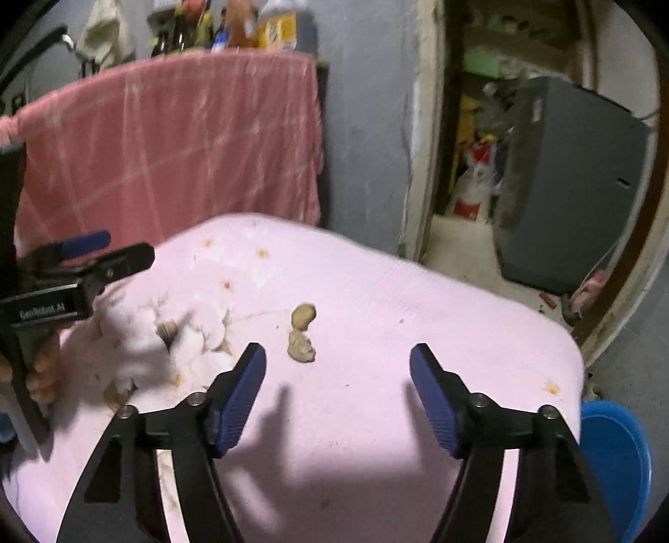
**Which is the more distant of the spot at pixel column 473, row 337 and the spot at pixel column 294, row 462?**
the spot at pixel column 473, row 337

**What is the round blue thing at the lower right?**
It looks like a blue plastic bucket or tub.

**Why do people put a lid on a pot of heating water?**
A lid traps heat, so the water boils sooner.

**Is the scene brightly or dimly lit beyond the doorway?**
Fairly dimly lit

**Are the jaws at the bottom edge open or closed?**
Open

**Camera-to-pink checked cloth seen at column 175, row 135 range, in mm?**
263 mm

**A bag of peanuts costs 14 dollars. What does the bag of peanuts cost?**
14 dollars

